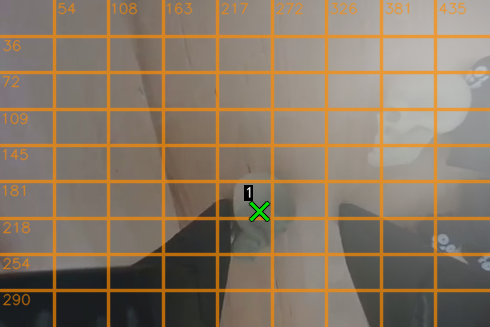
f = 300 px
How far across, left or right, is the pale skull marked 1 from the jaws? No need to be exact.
Left 14 millimeters.

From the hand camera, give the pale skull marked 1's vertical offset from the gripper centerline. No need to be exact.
Up 9 millimeters.

